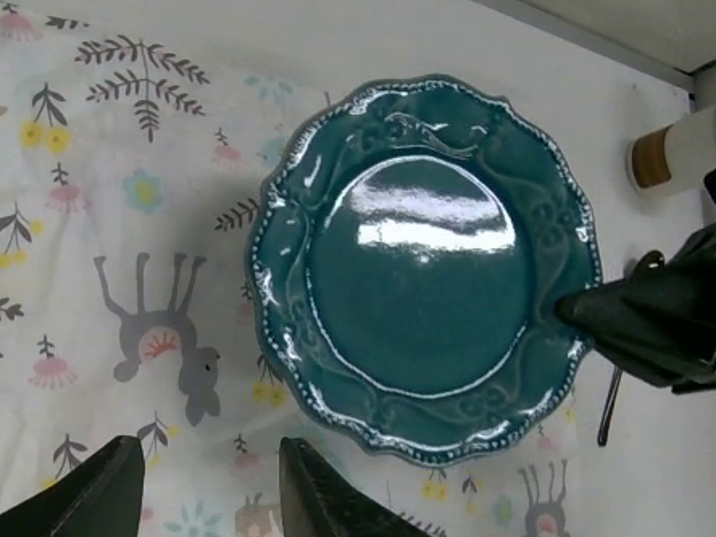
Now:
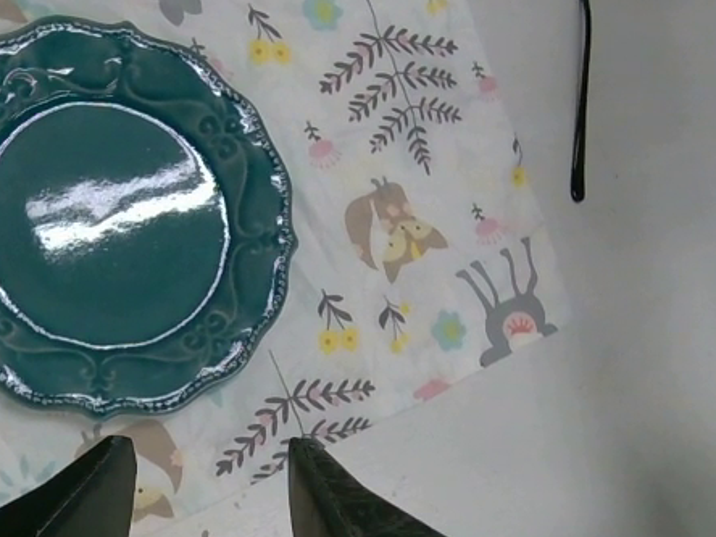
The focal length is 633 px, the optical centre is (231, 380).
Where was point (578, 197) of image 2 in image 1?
[601, 443]
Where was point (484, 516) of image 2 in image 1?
out of view
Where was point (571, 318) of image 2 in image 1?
[581, 534]
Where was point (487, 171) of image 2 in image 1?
hidden
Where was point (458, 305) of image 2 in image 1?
[513, 494]
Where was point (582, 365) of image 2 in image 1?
out of view
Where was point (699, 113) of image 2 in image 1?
[682, 412]
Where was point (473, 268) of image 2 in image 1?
[529, 469]
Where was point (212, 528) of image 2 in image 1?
out of view
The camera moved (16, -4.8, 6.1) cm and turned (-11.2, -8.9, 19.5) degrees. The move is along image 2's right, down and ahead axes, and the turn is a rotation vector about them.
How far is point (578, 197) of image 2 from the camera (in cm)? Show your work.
In image 1: (601, 443)
Lens distortion: small
Without the rotation = (601, 443) rotated by (11.2, 8.9, -19.5) degrees = (733, 158)
Disparity in x = 733 − 578 = 155 px
Pixels from centre = 733 − 231 = 502 px
Depth = (focal length × move right − pixels from centre × move ahead) / disparity = (633 × 16 − 502 × 6.1) / 155 = (10128 − 3062.2) / 155 = 7065.8 / 155 = 45.6 cm
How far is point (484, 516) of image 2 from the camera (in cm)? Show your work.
In image 1: out of view, so can't triangulate
Depth by eye ≈ 41.6 cm
